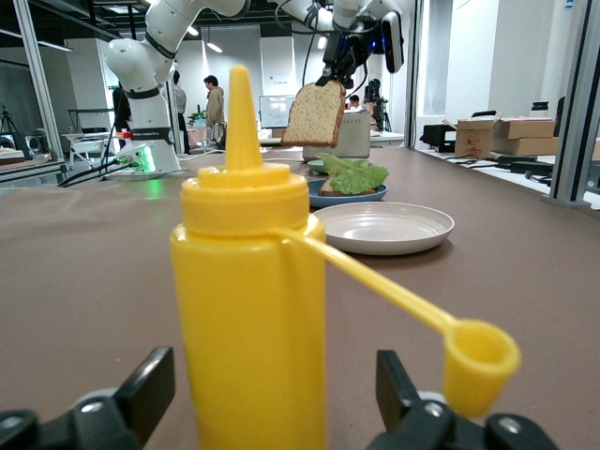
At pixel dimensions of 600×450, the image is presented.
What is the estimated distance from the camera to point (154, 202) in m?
0.775

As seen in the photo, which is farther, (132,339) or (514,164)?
(514,164)

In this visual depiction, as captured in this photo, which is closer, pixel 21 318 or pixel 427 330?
pixel 427 330

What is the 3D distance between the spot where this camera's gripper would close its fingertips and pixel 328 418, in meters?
0.071

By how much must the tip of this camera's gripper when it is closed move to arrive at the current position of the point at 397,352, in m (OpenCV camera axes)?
(0.080, 0.032, 0.099)

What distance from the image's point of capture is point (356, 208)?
58.6 centimetres

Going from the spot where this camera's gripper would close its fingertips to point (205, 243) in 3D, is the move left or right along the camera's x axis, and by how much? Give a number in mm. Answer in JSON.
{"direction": "left", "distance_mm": 19}

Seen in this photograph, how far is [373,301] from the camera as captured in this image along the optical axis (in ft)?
1.108

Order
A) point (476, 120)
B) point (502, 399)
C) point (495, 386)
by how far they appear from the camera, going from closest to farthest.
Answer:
point (495, 386)
point (502, 399)
point (476, 120)

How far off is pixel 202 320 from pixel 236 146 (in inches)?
2.22

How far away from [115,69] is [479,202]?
3.376 feet

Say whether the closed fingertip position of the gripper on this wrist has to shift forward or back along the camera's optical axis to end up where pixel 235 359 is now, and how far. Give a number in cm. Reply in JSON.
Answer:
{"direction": "back", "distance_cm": 4.5}

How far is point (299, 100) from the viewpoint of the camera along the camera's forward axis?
73.4cm

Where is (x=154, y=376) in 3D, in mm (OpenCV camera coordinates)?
(-54, 54, 130)

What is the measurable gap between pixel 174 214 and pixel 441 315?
0.642 metres

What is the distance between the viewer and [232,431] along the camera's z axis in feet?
0.421

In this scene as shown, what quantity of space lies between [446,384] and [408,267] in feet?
1.045

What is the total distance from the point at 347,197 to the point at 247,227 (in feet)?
1.801

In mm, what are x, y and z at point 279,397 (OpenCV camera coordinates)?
(-8, 60, 126)

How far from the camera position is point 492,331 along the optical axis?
9.1 cm

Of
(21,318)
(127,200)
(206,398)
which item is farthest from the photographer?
(127,200)

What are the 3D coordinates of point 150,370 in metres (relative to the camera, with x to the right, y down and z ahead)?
(-0.054, 0.051, 0.128)

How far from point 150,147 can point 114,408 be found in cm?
112.8

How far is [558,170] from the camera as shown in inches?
25.96

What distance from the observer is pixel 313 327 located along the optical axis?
12.7 cm

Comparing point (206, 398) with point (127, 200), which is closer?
point (206, 398)

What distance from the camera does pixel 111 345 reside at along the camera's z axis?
0.922 feet
